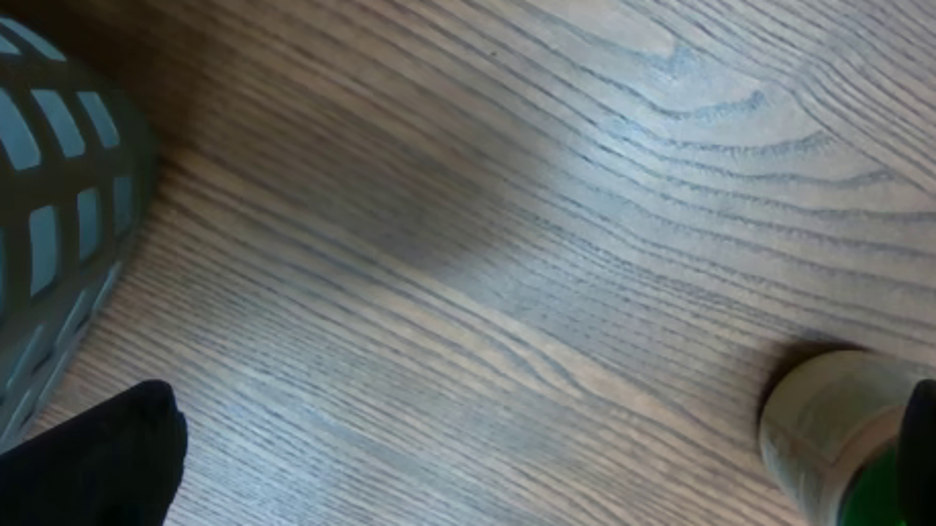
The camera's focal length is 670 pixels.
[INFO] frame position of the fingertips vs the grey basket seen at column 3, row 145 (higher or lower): lower
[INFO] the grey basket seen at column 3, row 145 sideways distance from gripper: left 100 millimeters
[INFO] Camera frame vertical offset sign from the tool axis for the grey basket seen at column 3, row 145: up
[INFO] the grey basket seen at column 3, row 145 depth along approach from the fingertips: 51 millimeters
